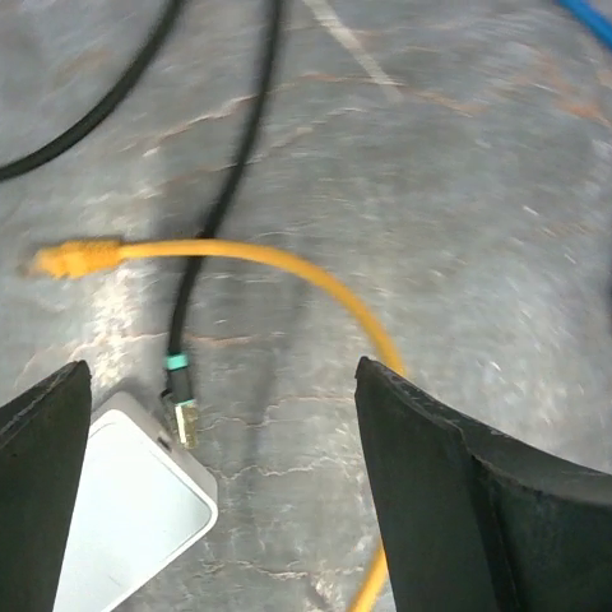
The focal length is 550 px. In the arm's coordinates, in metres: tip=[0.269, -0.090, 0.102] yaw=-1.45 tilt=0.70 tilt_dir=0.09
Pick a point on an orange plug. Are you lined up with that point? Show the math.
Orange plug: at (66, 259)
Where the gripper would land, going straight down: (220, 312)
Gap right in the picture ≈ -0.065 m
Gap up in the picture ≈ 0.023 m
Picture right, in the arm's axes = (cos(yaw), sin(yaw)) = (cos(-1.45), sin(-1.45)) = (0.121, -0.993)
Picture up, in the arm's axes = (-sin(yaw), cos(yaw)) = (0.993, 0.121)
Move = gap right × picture right + gap up × picture up = -0.065 × (0.121, -0.993) + 0.023 × (0.993, 0.121) = (0.015, 0.067) m
New position = tip + move = (0.269, -0.090) + (0.015, 0.067) = (0.284, -0.023) m
Length of the move = √(0.015² + 0.067²) = 0.069 m
Lined up (within 0.02 m)? 0.069 ≥ 0.02, so no
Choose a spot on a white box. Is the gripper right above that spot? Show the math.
White box: at (135, 511)
Where the gripper would land, going straight down: (220, 312)
Gap right in the picture ≈ -0.037 m
Gap up in the picture ≈ -0.085 m
Picture right, in the arm's axes = (cos(yaw), sin(yaw)) = (cos(-1.45), sin(-1.45)) = (0.121, -0.993)
Picture up, in the arm's axes = (-sin(yaw), cos(yaw)) = (0.993, 0.121)
Move = gap right × picture right + gap up × picture up = -0.037 × (0.121, -0.993) + (-0.085) × (0.993, 0.121) = (-0.089, 0.026) m
New position = tip + move = (0.269, -0.090) + (-0.089, 0.026) = (0.180, -0.064) m
Length of the move = √((-0.089)² + 0.026²) = 0.093 m
Lined up (within 0.02 m)? 0.093 ≥ 0.02, so no
